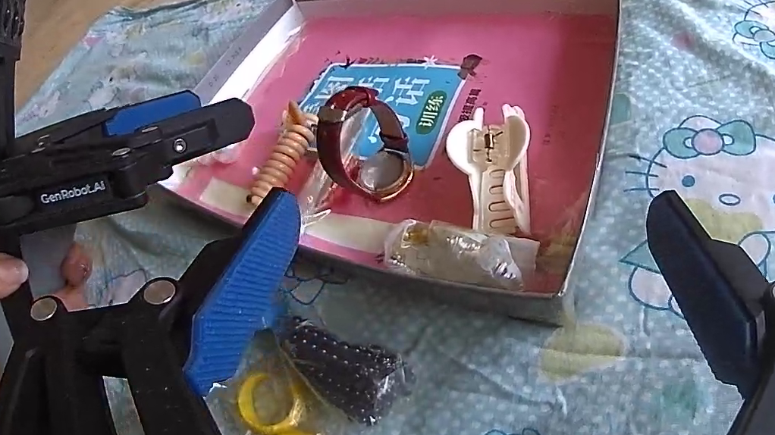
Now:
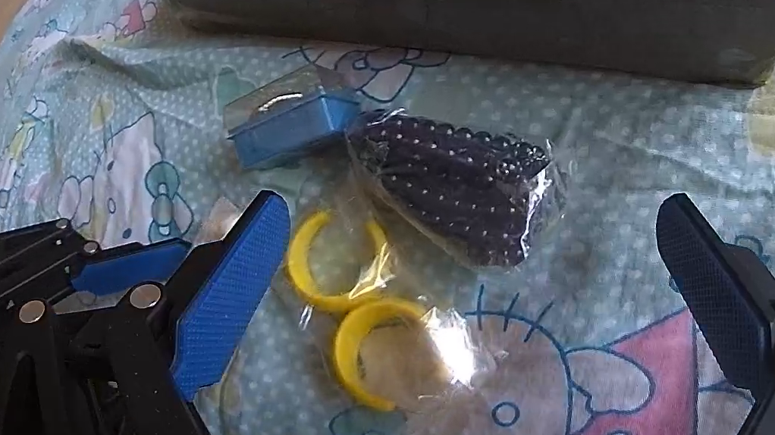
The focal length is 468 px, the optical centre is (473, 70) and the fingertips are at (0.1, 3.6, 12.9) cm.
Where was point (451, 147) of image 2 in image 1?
[335, 353]
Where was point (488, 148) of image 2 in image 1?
[357, 356]
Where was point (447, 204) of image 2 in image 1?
[333, 385]
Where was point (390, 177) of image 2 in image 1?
[299, 365]
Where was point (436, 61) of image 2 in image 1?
[340, 279]
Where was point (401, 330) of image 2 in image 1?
out of view
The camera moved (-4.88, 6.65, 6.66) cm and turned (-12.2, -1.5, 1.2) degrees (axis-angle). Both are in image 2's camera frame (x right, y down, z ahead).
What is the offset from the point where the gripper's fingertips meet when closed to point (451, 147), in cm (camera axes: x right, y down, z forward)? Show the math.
Match in image 1: (335, 353)
Lens distortion: too large to triangulate
Estimated depth ≈ 13.4 cm
Right of the camera = (x − centre x) × depth ÷ focal length = (451 − 473) × 13.4 ÷ 468 = -0.6 cm
Down from the camera = (y − centre y) × depth ÷ focal length = (147 − 70) × 13.4 ÷ 468 = 2.2 cm
From the fingertips = (right, down, depth) − fingertips = (-0.6, 2.2, 13.4) − (0.1, 3.6, 12.9) = (-0.7, -1.4, 0.5) cm
Between the fingers? maybe
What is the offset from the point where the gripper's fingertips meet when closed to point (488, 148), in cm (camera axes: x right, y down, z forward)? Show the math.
Match in image 1: (357, 356)
Lens distortion: too large to triangulate
Estimated depth ≈ 13.3 cm
Right of the camera = (x − centre x) × depth ÷ focal length = (488 − 473) × 13.3 ÷ 468 = 0.4 cm
Down from the camera = (y − centre y) × depth ÷ focal length = (148 − 70) × 13.3 ÷ 468 = 2.2 cm
From the fingertips = (right, down, depth) − fingertips = (0.4, 2.2, 13.3) − (0.1, 3.6, 12.9) = (0.3, -1.4, 0.4) cm
Between the fingers? maybe
